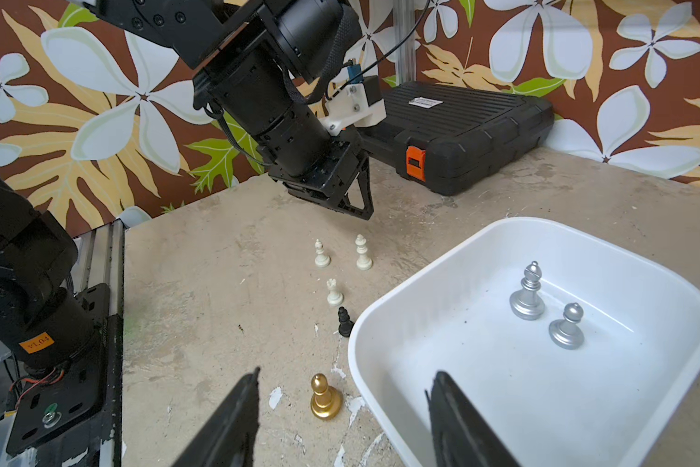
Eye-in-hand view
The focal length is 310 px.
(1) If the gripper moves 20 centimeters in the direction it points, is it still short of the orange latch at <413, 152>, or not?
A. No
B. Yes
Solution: B
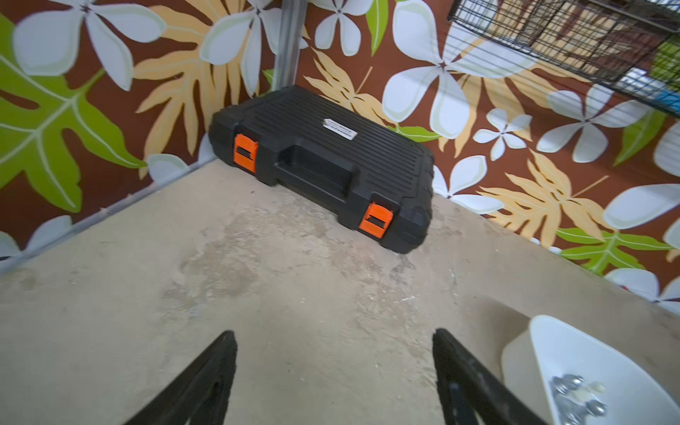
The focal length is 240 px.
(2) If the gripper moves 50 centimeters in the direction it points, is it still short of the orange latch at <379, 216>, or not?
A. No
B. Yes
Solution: A
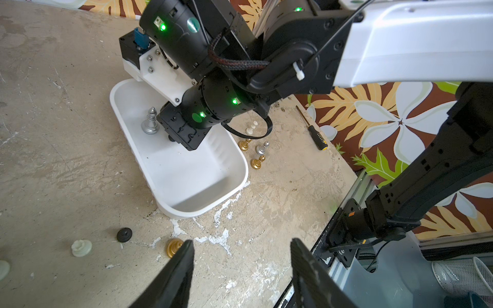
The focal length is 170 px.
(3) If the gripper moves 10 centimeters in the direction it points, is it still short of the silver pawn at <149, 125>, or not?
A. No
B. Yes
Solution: B
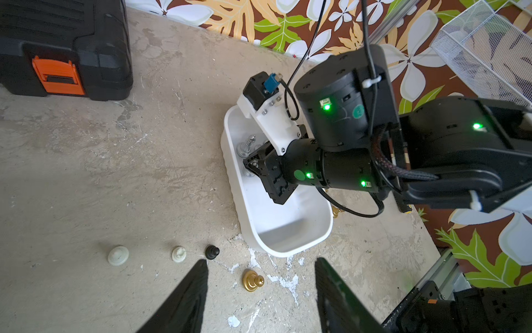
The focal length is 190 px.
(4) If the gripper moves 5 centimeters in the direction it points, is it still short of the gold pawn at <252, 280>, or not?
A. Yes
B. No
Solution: A
